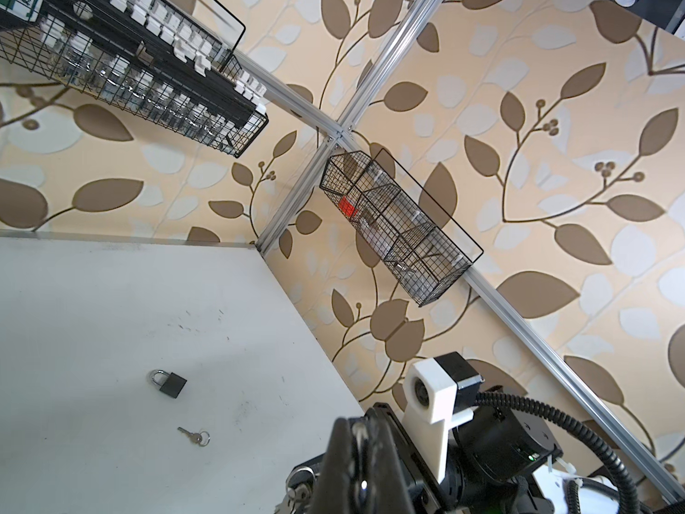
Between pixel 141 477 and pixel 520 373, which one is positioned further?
pixel 520 373

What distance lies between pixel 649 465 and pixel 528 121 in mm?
648

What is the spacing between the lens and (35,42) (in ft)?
1.060

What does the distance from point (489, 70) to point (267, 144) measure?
0.540 metres

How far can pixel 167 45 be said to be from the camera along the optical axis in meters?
0.373

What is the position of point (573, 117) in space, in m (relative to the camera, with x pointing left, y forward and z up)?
(-0.466, 0.592, 0.261)

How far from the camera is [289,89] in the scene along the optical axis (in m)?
0.675

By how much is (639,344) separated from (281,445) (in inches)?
26.82

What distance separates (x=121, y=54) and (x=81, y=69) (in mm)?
43

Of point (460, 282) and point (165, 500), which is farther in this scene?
point (460, 282)

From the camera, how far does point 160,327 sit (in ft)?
1.917

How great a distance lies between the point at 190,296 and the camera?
2.229 feet

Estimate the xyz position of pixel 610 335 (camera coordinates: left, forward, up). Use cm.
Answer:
(-51.4, 55.0, -14.1)

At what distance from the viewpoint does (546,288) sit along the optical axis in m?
0.608

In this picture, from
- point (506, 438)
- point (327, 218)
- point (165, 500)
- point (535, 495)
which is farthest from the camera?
point (327, 218)

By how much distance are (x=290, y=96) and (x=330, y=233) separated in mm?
356

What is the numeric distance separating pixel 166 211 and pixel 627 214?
95.2cm

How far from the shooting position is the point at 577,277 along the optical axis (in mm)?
579

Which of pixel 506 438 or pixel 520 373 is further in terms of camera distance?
pixel 520 373

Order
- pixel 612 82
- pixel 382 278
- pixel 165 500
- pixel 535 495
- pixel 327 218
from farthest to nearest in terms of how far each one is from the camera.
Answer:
1. pixel 327 218
2. pixel 382 278
3. pixel 612 82
4. pixel 165 500
5. pixel 535 495

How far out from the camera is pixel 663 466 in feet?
1.646

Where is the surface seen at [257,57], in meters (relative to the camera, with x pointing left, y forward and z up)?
(0.161, 0.611, 0.358)

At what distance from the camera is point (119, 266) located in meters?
0.626
